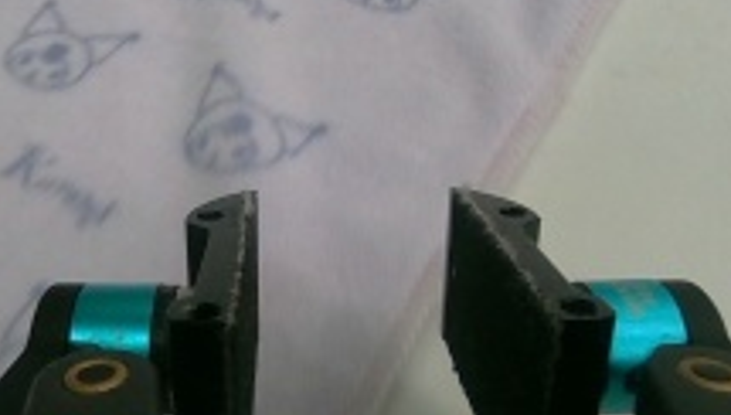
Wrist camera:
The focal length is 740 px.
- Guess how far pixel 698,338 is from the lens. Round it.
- 3 inches
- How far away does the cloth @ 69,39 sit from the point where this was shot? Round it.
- 6 inches
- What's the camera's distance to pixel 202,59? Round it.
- 6 inches
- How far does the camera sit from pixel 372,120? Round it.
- 6 inches
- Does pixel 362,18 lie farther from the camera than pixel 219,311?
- yep
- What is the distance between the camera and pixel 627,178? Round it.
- 6 inches
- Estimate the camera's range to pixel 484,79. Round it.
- 6 inches
